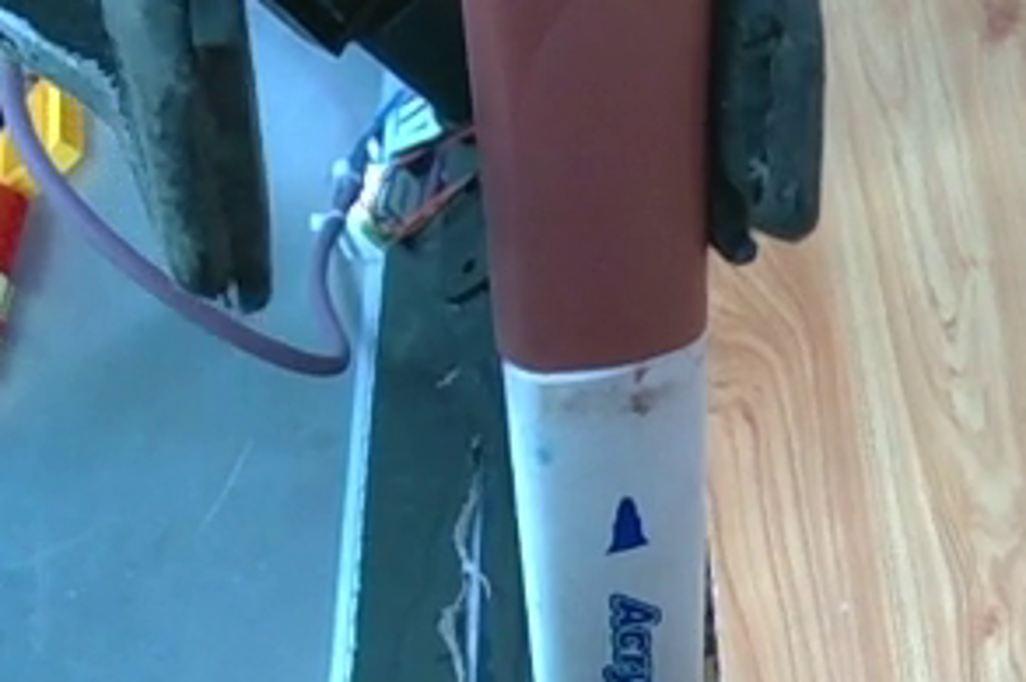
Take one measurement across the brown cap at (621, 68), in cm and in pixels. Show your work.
Physical size ≈ 1.2 cm
Edges: (470, 68), (705, 68)
Size in the image = 705 − 470 = 235 px
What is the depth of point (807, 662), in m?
0.37
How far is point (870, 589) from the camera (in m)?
0.36
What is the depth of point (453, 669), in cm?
44.4
